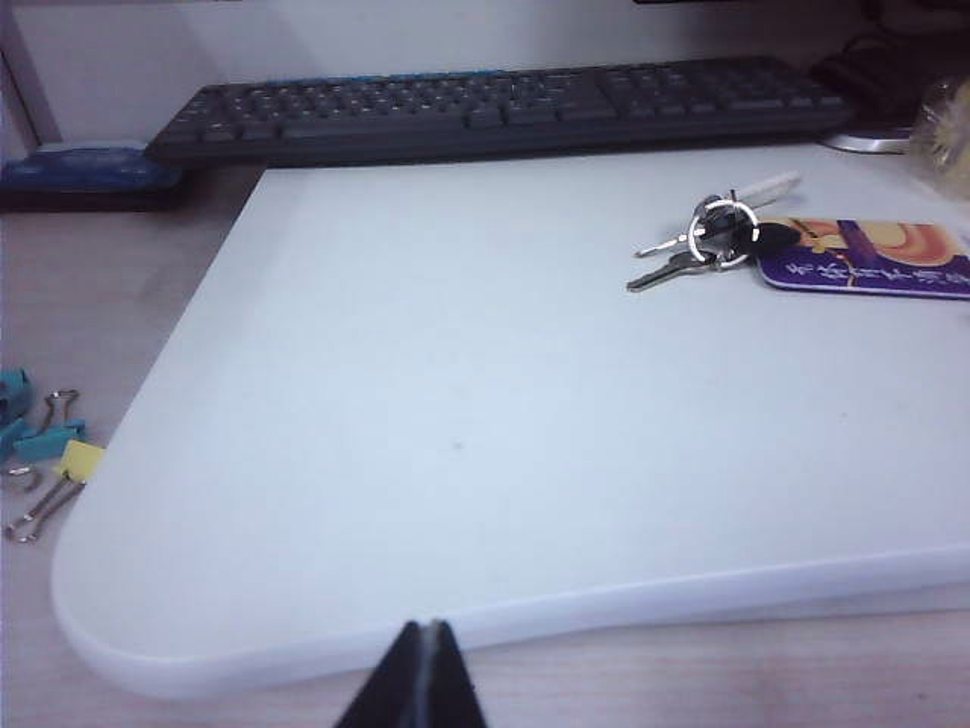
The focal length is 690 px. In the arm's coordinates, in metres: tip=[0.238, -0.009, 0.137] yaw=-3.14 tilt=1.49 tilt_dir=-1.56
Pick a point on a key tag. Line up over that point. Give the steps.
Key tag: pixel (872, 257)
Spot straight below the gripper: below the picture
Offset right in the picture: about 0.182 m
Offset up in the picture: about 0.246 m
Picture right, in the arm's axes = (cos(yaw), sin(yaw)) = (cos(-3.14), sin(-3.14)) = (-1.000, -0.002)
Picture up, in the arm's axes = (-sin(yaw), cos(yaw)) = (0.002, -1.000)
Move = offset right * picture right + offset up * picture up = 0.182 * (-1.000, -0.002) + 0.246 * (0.002, -1.000) = (-0.182, -0.246) m
Goal = tip + move = (0.238, -0.009) + (-0.182, -0.246) = (0.056, -0.255) m
Length of the move = sqrt((-0.182)^2 + (-0.246)^2) = 0.306 m
Already lined up (within 0.02 m)? 0.306 >= 0.02, so no
